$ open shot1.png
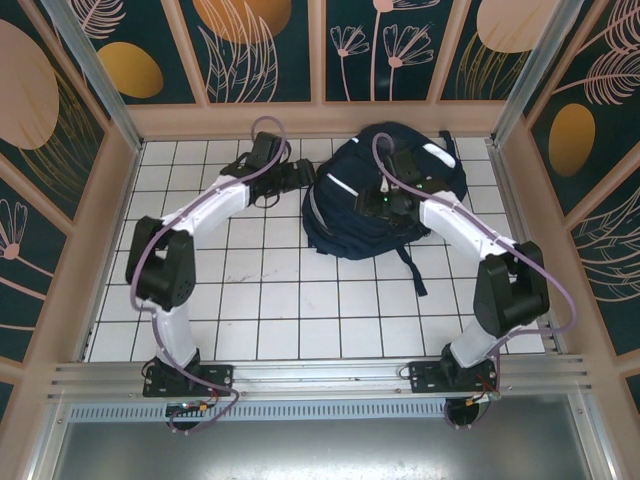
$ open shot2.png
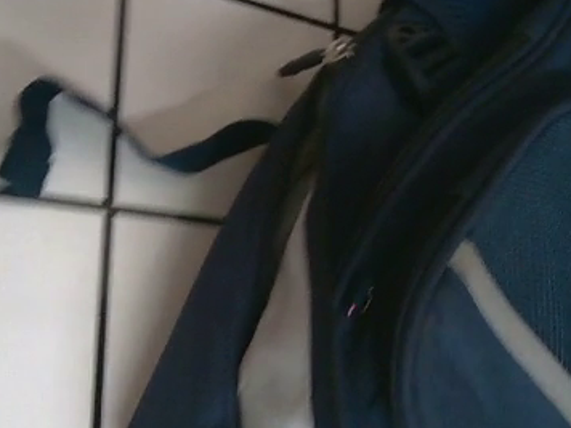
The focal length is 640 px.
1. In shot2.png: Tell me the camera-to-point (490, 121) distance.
22.6 cm.
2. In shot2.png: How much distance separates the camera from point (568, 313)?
20.4 cm.
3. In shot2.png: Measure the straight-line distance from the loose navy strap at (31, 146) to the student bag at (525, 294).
17.2 cm.
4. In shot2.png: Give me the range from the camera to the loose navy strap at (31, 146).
22.1 cm.
